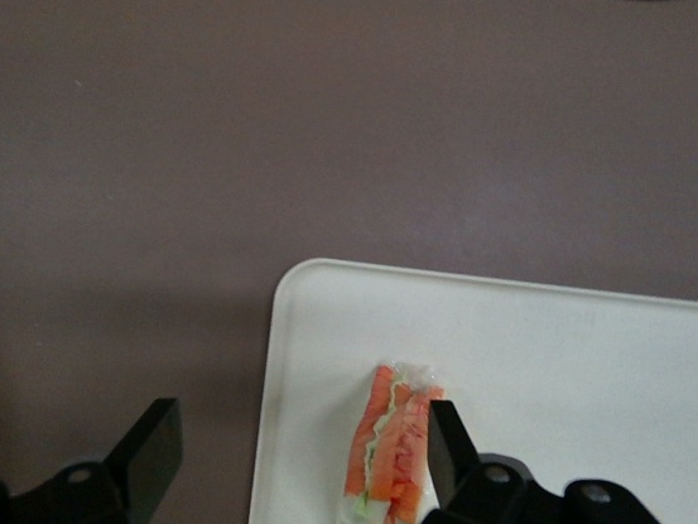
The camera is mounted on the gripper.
[request] What is the distance between the camera and the point at x=207, y=383, in cm? Number only.
[reply] 36.1
[request] Estimate how far from the lens the point at x=22, y=118 is. I need it in cm. Number only.
[reply] 36.1
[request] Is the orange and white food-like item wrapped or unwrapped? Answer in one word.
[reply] Wrapped
[request] how far away is the bare brown table at x=126, y=198 from the camera in this shot
I need it in cm. Number only.
[reply] 36.1
[request] Which is the closer of the two, the point at x=639, y=495 or the sandwich at x=389, y=456?
[reply] sandwich at x=389, y=456
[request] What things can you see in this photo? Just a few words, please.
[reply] Wrapped sandwich-like item, white tray, brown surface, black gripper fingers.
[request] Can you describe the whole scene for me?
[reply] A white tray with a rounded corner rests on a plain brown surface. On it is an orange, white and green item in clear wrapping that looks like a sandwich. Two black gripper fingers reach in from the bottom of the view, one of them right beside the wrapped item.
